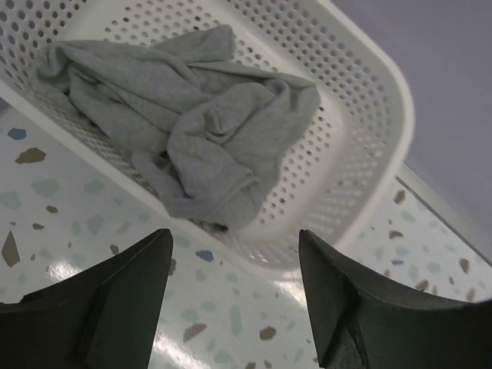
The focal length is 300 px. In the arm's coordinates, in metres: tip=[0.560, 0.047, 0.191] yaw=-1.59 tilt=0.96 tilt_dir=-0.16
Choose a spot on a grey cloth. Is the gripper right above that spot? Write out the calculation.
Grey cloth: at (207, 124)
Spot straight below the gripper: (216, 229)
Offset right in the picture ≈ -0.008 m
Offset up in the picture ≈ 0.089 m
Picture right, in the arm's axes = (cos(yaw), sin(yaw)) = (cos(-1.59), sin(-1.59)) = (-0.019, -1.000)
Picture up, in the arm's axes = (-sin(yaw), cos(yaw)) = (1.000, -0.019)
Move = offset right × picture right + offset up × picture up = -0.008 × (-0.019, -1.000) + 0.089 × (1.000, -0.019) = (0.089, 0.006) m
Goal = tip + move = (0.560, 0.047) + (0.089, 0.006) = (0.649, 0.053) m
Distance to move = √(0.089² + 0.006²) = 0.089 m
Lined up (within 0.02 m)? 0.089 ≥ 0.02, so no
